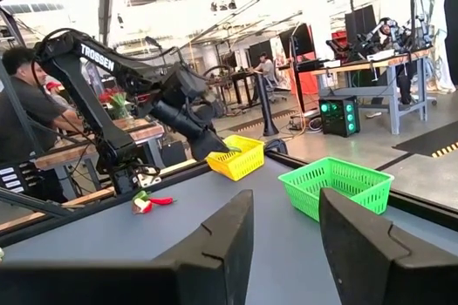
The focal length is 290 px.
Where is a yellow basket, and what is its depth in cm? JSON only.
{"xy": [234, 165], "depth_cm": 64.9}
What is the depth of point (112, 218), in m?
0.617
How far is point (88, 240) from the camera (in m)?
0.544
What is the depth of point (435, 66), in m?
3.840
